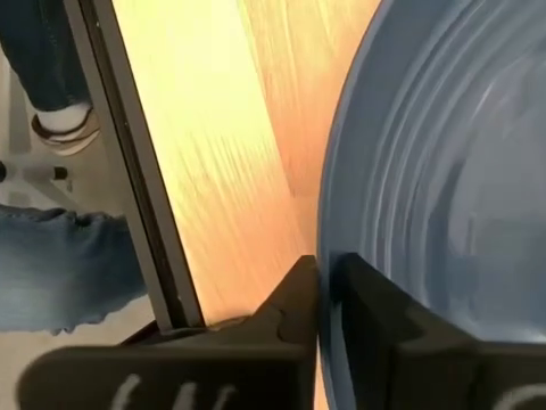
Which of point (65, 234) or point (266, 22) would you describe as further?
point (65, 234)

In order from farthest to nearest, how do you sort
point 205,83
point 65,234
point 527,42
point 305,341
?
point 65,234, point 205,83, point 527,42, point 305,341

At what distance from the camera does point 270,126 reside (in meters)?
0.130

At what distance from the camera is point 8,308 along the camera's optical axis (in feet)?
1.341

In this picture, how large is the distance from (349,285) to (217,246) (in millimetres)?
67

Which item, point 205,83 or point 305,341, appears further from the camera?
point 205,83

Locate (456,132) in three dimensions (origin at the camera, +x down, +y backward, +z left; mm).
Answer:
(-23, -116, -58)

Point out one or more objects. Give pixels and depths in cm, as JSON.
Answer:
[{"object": "plate", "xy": [489, 171], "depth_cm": 11.8}]

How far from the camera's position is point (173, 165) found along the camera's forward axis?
140mm

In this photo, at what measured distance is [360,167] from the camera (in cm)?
11.2

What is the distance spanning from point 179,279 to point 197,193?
1.35 inches

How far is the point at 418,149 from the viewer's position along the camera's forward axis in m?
0.116

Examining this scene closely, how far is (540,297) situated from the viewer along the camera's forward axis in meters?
0.122

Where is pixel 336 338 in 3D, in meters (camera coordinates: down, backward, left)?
(0.034, -0.095, -0.016)

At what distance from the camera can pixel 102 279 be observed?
1.449 ft

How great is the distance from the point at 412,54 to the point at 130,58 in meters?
0.100

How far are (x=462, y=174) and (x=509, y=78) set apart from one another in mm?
32

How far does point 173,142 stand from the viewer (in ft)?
0.456
